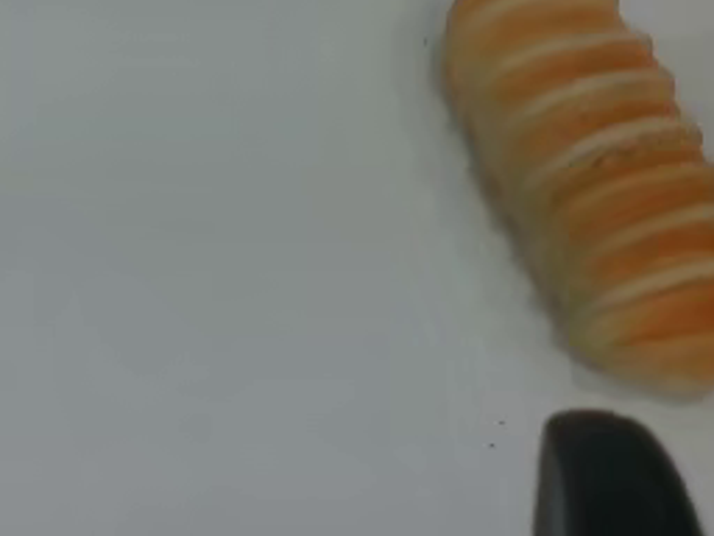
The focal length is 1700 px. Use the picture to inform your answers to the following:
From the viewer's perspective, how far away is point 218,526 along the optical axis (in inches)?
19.38

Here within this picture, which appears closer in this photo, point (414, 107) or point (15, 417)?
point (15, 417)

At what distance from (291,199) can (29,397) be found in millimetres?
103

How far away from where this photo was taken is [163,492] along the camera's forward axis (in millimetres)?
495

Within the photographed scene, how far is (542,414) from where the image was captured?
51.5 cm

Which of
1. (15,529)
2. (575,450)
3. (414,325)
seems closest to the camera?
(575,450)

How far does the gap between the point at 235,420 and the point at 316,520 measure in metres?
0.04

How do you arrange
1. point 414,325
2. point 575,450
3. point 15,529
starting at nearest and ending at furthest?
point 575,450
point 15,529
point 414,325

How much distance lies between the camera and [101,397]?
1.654ft

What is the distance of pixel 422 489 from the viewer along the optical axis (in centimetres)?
50.2

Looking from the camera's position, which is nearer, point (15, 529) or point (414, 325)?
point (15, 529)

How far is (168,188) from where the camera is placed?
535 mm

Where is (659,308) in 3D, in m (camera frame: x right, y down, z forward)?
(0.085, 0.011, 0.495)

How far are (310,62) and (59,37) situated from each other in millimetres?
83

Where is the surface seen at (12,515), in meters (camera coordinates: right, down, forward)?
(-0.098, 0.070, 0.488)

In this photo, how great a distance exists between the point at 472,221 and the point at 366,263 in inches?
1.45

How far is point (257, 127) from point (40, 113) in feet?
0.23

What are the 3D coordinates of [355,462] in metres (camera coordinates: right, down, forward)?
(-0.001, 0.056, 0.503)

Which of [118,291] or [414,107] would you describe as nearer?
[118,291]

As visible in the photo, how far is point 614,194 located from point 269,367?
11.4cm

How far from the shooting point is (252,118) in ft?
1.80

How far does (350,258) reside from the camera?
531mm

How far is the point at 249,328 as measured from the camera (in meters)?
0.52
